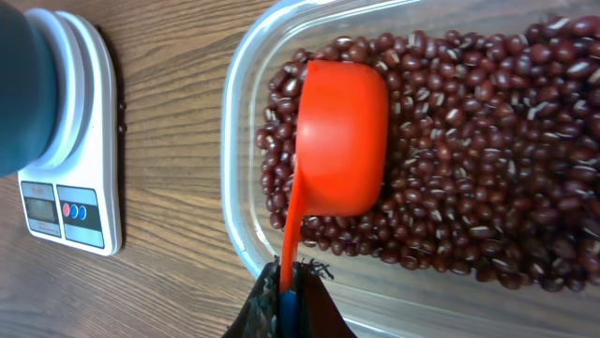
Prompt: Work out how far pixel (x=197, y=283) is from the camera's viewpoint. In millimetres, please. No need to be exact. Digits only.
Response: 237

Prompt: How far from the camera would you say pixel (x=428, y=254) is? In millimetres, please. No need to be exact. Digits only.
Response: 124

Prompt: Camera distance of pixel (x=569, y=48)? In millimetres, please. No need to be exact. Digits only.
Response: 99

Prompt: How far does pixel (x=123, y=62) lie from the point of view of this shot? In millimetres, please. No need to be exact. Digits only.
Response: 272

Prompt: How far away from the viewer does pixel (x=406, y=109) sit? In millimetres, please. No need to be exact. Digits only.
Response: 123

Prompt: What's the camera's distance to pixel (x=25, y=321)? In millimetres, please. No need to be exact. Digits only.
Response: 375

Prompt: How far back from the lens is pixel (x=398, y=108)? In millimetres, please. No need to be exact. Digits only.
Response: 124

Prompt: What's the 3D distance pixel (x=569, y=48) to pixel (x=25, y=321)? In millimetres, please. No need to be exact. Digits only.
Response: 557

